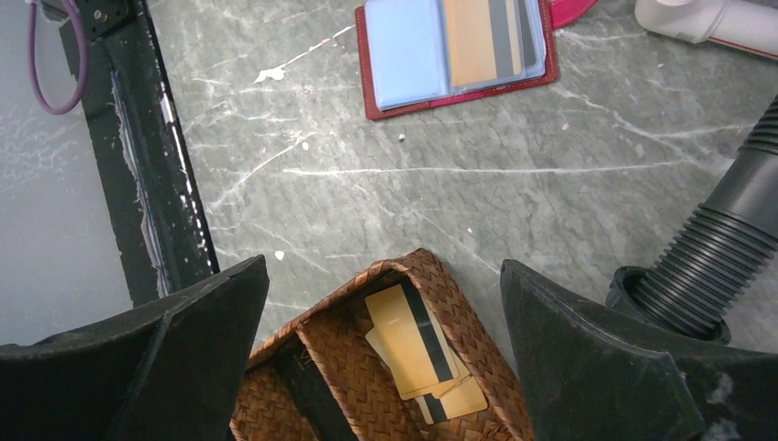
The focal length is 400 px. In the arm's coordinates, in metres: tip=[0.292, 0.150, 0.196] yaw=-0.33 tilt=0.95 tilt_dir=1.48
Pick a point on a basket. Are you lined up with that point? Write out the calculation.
Basket: pixel (478, 368)
Spot straight below the gripper: (462, 251)
Error right in the image ≈ 0.021 m
Error up in the image ≈ -0.071 m
Image right, in the arm's axes = (cos(yaw), sin(yaw)) = (cos(-0.33), sin(-0.33)) = (0.946, -0.324)
Image up, in the arm's axes = (-sin(yaw), cos(yaw)) = (0.324, 0.946)
Move = error right × image right + error up × image up = 0.021 × (0.946, -0.324) + (-0.071) × (0.324, 0.946) = (-0.003, -0.074) m
Goal = tip + move = (0.292, 0.150) + (-0.003, -0.074) = (0.289, 0.076) m
Distance to move = √((-0.003)² + (-0.074)²) = 0.074 m
Lined up (within 0.02 m)? 0.074 ≥ 0.02, so no
